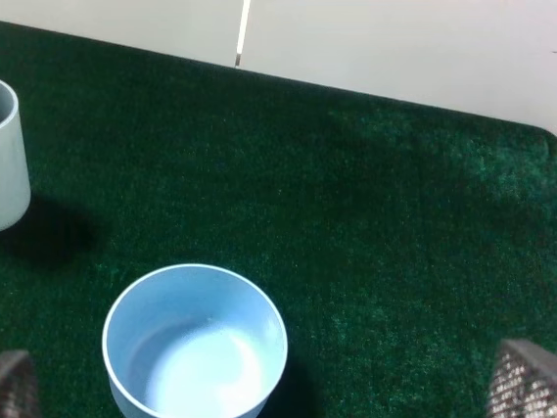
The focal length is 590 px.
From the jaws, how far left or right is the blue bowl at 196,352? 36 millimetres left
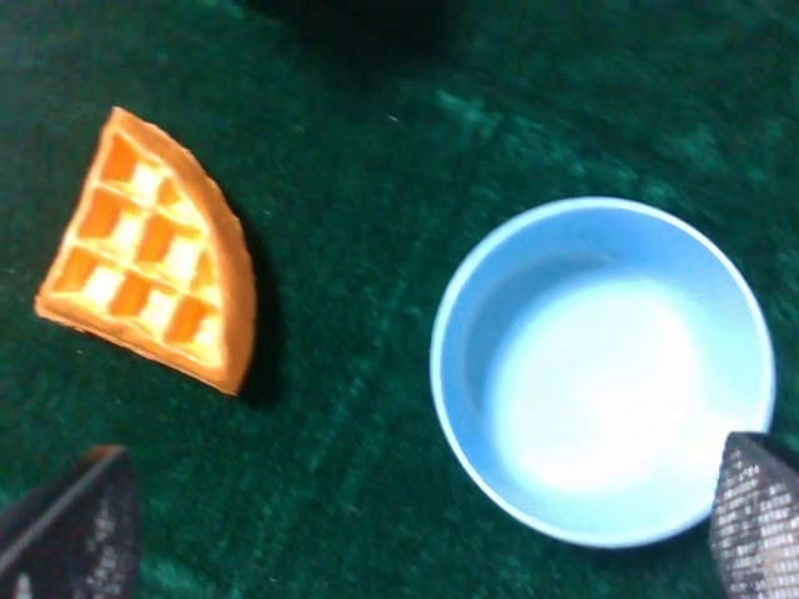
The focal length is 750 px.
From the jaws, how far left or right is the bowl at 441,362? 11 millimetres right
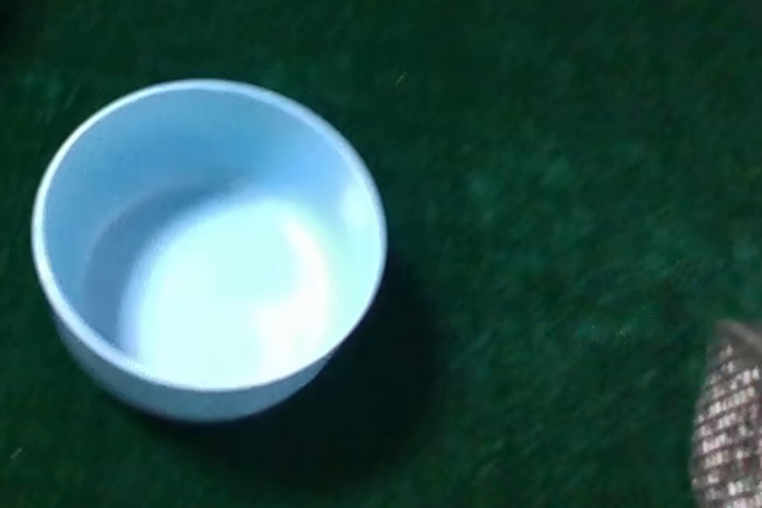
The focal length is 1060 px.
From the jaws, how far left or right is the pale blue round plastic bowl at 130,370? 39 millimetres left
